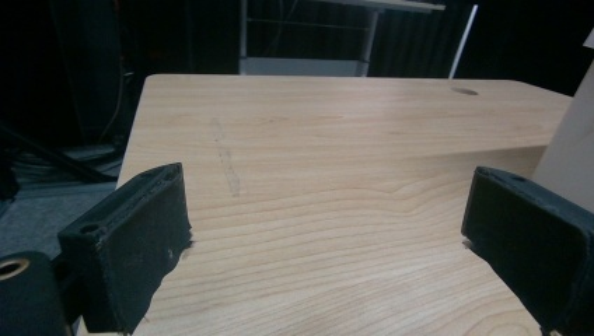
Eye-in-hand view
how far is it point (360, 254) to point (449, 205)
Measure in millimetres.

100

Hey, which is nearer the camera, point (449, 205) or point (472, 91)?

point (449, 205)

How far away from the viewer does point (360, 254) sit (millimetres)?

182

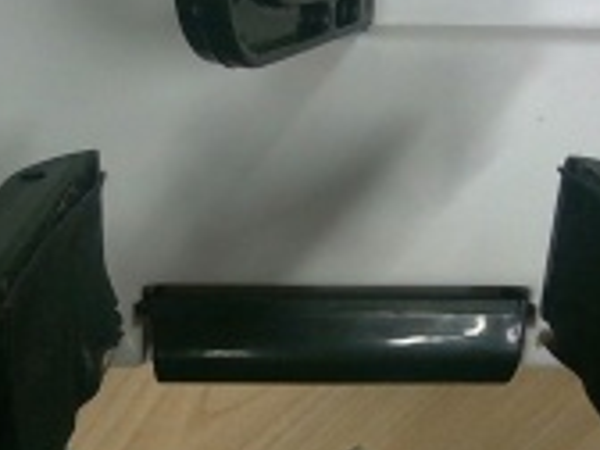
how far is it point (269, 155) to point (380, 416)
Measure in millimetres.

79

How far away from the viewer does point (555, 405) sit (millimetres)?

182

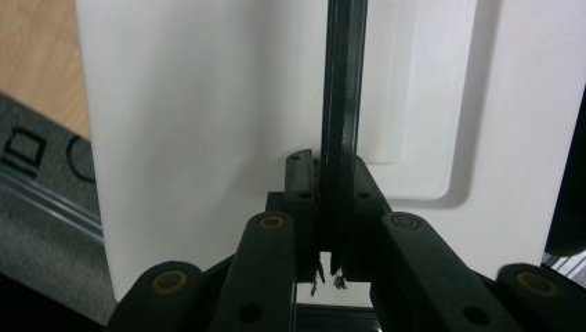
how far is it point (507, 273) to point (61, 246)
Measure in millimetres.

1299

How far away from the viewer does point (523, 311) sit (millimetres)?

54

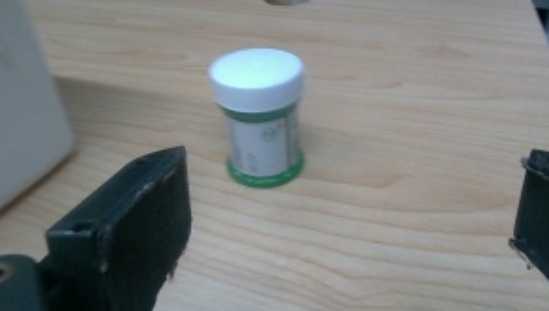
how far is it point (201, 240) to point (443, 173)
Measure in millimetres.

121

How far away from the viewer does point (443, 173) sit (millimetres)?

199

